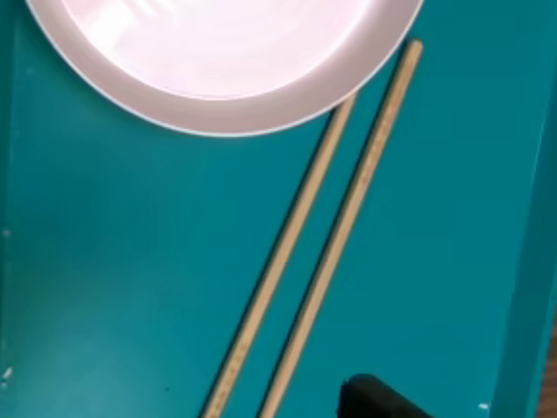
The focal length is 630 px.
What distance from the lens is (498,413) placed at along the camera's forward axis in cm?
38.5

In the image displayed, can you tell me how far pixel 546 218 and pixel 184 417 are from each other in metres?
0.215

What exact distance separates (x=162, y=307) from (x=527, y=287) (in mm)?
200

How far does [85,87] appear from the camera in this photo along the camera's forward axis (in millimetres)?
258

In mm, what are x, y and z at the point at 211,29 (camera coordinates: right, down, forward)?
(-29, -78, 271)

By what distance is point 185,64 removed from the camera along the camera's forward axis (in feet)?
0.883

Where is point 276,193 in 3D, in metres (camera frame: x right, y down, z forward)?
(-0.002, -0.008, 0.305)

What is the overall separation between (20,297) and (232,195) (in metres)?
0.108

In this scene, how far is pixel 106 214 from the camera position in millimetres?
274

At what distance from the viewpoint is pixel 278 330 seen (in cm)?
32.1

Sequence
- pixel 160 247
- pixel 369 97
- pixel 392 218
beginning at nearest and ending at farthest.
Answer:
1. pixel 160 247
2. pixel 369 97
3. pixel 392 218

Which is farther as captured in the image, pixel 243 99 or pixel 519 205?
pixel 519 205

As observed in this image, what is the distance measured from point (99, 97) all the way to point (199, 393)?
0.153m

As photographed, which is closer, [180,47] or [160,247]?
[180,47]

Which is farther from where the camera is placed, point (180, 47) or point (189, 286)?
point (189, 286)

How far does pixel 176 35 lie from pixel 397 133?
12.2 centimetres

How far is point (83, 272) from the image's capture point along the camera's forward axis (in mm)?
275

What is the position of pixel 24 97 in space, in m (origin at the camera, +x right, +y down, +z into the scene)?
(-0.107, -0.047, 0.248)

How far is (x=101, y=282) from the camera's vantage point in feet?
0.917

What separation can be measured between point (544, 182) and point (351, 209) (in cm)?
11.1

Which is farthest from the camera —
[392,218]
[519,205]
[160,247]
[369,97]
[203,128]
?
[519,205]

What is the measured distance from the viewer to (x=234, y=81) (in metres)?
0.280

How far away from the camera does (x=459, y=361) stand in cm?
37.1
